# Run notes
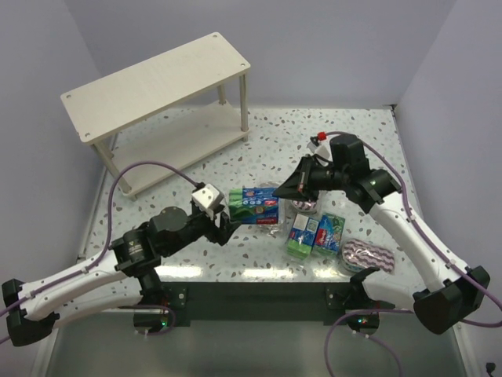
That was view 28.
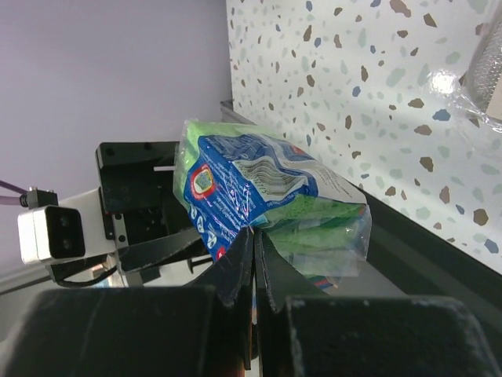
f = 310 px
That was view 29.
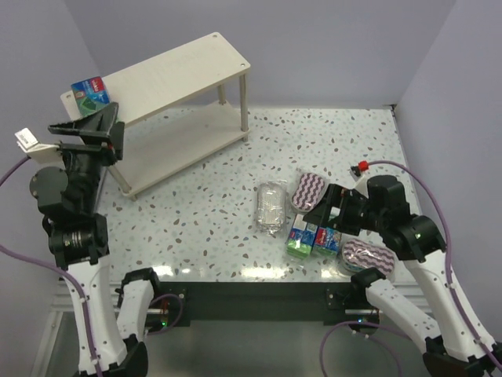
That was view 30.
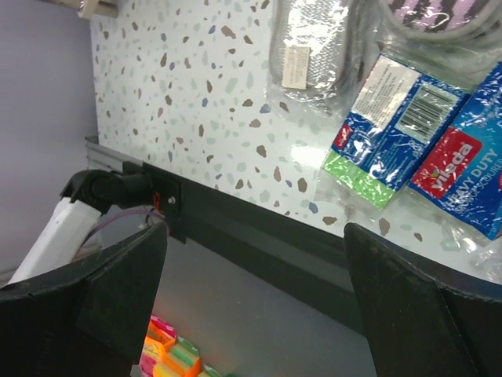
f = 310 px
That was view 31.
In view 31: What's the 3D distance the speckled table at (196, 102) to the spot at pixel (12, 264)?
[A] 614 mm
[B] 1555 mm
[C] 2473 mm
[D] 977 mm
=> [A]
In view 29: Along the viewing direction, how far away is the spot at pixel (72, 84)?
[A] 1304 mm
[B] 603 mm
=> [B]
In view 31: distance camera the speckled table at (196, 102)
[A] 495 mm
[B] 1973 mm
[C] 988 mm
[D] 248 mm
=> [A]
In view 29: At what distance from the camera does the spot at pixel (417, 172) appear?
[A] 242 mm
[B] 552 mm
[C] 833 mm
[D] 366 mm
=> [D]
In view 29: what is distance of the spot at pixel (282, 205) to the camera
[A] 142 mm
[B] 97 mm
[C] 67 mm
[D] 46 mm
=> [A]
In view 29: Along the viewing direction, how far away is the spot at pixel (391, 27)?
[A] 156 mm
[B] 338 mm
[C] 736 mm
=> [B]
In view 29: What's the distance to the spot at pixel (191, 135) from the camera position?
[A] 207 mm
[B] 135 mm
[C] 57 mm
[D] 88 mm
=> [A]
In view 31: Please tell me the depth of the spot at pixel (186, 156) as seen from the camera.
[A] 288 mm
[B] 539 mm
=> [B]
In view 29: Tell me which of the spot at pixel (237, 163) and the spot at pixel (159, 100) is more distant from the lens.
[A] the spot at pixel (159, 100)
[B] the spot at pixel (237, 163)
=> [A]
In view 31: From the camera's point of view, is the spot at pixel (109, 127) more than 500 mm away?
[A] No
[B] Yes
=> [B]
